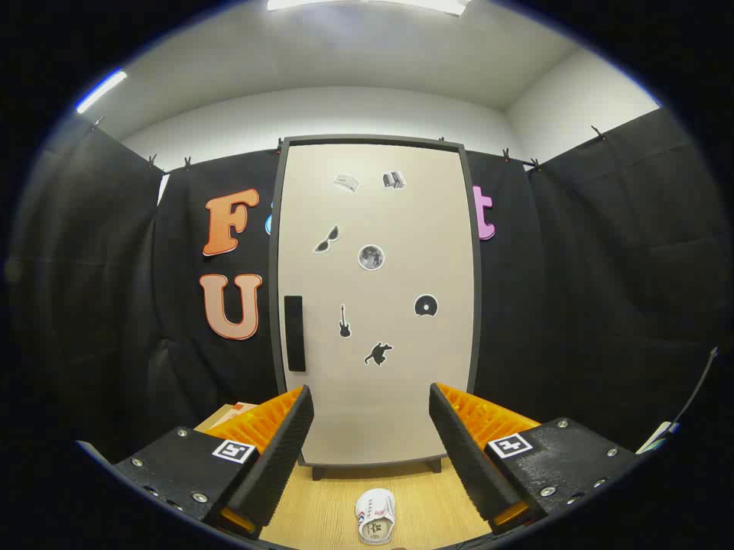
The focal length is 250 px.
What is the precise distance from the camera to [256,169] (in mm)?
999

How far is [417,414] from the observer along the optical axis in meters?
0.388

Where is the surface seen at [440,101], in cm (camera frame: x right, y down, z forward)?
(44.5, -123.5, 113.5)

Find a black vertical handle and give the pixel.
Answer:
[294,333]

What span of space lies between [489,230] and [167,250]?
5.036ft

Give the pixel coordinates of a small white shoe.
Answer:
[375,516]

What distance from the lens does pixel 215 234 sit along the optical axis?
94.5cm

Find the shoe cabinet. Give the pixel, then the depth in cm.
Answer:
(375,305), 39.8 cm

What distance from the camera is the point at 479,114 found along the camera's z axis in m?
1.136

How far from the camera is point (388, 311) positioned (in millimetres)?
398

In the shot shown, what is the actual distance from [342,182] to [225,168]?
3.235ft

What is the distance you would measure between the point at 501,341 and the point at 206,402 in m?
1.444

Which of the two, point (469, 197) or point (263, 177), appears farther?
point (263, 177)

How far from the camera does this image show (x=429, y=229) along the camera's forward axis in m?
0.411

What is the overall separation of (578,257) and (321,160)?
1061mm

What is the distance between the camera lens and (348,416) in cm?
38.3

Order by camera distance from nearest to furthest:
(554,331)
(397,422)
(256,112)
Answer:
(397,422)
(554,331)
(256,112)

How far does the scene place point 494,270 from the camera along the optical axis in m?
1.047

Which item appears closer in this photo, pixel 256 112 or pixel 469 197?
pixel 469 197

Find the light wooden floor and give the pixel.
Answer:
[326, 508]

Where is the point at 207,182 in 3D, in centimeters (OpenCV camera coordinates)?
(-78.8, -53.3, 98.1)
